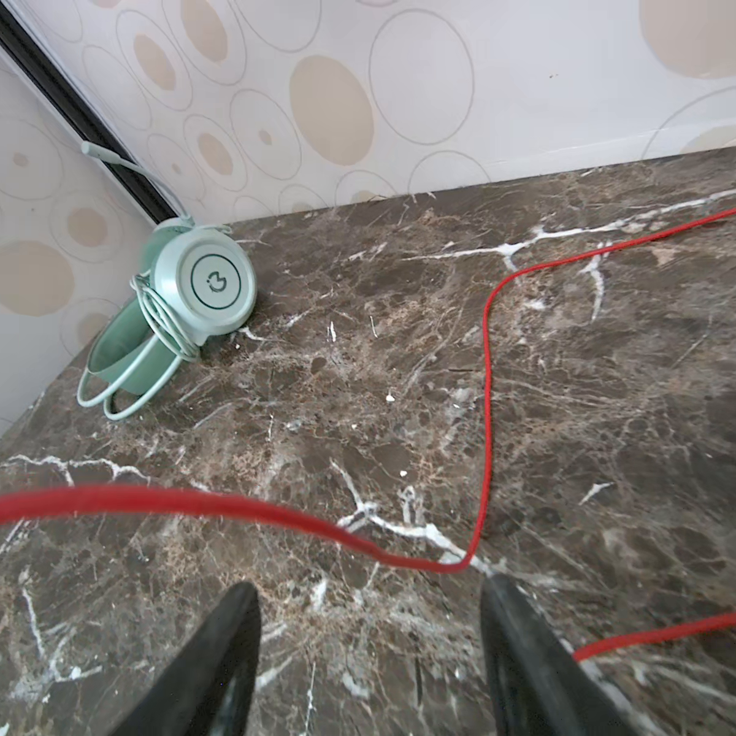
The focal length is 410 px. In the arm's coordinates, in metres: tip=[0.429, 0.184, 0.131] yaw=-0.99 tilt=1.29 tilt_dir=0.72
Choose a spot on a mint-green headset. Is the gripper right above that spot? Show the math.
Mint-green headset: at (204, 287)
Where the gripper would land: (489, 691)
Gap right in the picture ~ -0.200 m
Gap up in the picture ~ 0.306 m
Picture right, in the arm's axes = (cos(yaw), sin(yaw)) = (cos(-0.99), sin(-0.99)) = (0.549, -0.836)
Picture up, in the arm's axes = (-sin(yaw), cos(yaw)) = (0.836, 0.549)
Move = gap right * picture right + gap up * picture up = -0.200 * (0.549, -0.836) + 0.306 * (0.836, 0.549) = (0.146, 0.335) m
Target = tip + move = (0.429, 0.184) + (0.146, 0.335) = (0.575, 0.519) m
Length of the move = sqrt(0.146**2 + 0.335**2) = 0.365 m
Lined up (within 0.02 m)? 0.365 >= 0.02, so no
